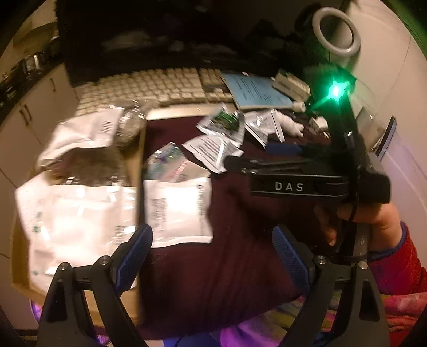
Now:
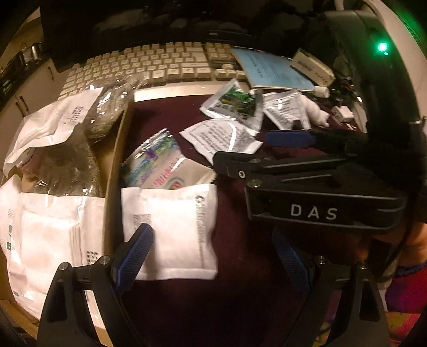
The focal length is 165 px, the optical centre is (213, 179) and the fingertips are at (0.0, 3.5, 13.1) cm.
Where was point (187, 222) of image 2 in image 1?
[191, 201]
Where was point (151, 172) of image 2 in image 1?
[164, 171]
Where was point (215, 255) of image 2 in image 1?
[211, 227]
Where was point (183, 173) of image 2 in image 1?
[187, 172]
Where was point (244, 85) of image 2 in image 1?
[231, 106]
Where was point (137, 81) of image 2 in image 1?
[150, 105]
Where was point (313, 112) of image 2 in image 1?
[288, 126]
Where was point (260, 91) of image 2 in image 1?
[242, 113]
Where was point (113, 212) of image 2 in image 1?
[139, 197]
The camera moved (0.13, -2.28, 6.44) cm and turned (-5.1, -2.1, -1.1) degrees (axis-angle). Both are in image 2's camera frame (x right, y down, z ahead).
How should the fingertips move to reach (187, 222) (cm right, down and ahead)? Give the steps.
In image 1: (191, 201)
Lens distortion: small
With the camera's turn undone = (191, 201) rotated by (5.1, 2.1, 1.1) degrees = (197, 186)
Parallax in y = 186 - 222 = -36 px
Pixels from centre = 186 - 179 = 7 px
Depth = (focal length * move down - pixels from centre * move ahead) / parallax = (165 * (-2.28) - 7 * 6.44) / (-36) = (-376.2 - 45.08) / (-36) = -421.28 / (-36) = 11.7 cm
Right of the camera = (x - centre x) * depth / focal length = (187 - 213) * 11.7 / 165 = -1.8 cm
Down from the camera = (y - centre y) * depth / focal length = (222 - 179) * 11.7 / 165 = 3.0 cm
Offset = (right, down, depth) - fingertips = (-1.8, 3.0, 11.7) - (0.0, 3.5, 13.1) = (-1.8, -0.5, -1.4) cm
Between the fingers? yes
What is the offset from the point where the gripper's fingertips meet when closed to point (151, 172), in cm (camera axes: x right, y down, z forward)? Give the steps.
In image 1: (164, 171)
Lens distortion: too large to triangulate
Depth: about 14.4 cm
Right of the camera: about -5.7 cm
Down from the camera: about -0.7 cm
Offset = (right, down, depth) - fingertips = (-5.7, -0.7, 14.4) - (0.0, 3.5, 13.1) = (-5.7, -4.2, 1.3) cm
Between the fingers? no
